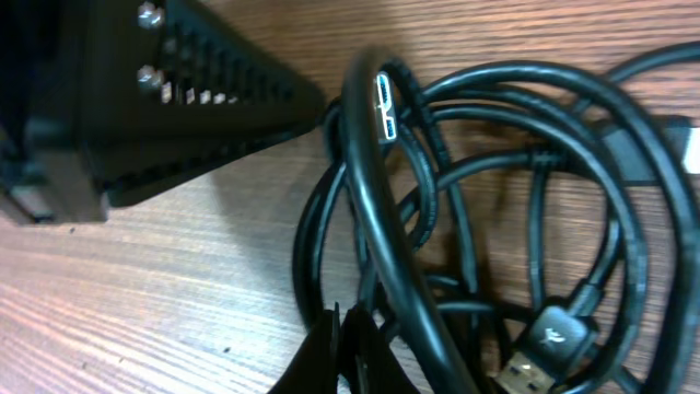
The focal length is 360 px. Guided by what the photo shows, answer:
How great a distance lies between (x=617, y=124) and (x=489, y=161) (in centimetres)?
3.8

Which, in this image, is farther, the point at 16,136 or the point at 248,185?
the point at 248,185

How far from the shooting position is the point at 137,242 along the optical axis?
0.201 m

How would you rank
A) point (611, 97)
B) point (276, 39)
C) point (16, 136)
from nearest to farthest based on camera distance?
point (16, 136) → point (611, 97) → point (276, 39)

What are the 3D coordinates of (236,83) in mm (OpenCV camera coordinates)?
(-37, -38, 120)

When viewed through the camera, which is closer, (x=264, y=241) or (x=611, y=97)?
(x=611, y=97)

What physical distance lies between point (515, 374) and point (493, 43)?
0.115 metres

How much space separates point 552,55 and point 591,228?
6.1 cm

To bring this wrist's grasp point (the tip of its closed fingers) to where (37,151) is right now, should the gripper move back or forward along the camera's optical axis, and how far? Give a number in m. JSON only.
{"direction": "back", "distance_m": 0.017}

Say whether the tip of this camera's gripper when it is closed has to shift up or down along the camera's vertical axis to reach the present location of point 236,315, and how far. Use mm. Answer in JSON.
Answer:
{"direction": "down", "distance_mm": 25}

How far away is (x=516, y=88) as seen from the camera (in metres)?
0.114

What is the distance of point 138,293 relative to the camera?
0.665 feet

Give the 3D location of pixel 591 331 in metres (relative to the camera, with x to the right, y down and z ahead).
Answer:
(0.076, 0.042, 0.109)

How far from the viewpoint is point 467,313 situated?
128mm

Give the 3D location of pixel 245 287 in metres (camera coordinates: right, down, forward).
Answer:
(-0.050, 0.045, 0.174)

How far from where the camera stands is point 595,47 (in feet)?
0.383

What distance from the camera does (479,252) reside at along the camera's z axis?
0.436 ft

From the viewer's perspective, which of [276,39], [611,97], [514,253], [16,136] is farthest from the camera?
[276,39]

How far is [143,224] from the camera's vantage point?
19.9cm

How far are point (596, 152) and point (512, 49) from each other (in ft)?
0.157

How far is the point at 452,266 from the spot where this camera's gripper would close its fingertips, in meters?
0.059

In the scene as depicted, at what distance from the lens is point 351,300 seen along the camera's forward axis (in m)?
0.153

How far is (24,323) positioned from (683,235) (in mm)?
363

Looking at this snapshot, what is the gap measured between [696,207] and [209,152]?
143mm

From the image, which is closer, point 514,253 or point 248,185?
point 514,253

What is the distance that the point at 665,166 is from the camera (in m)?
0.100

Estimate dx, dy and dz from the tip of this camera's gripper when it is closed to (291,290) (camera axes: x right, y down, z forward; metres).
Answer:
(-0.025, 0.009, 0.069)
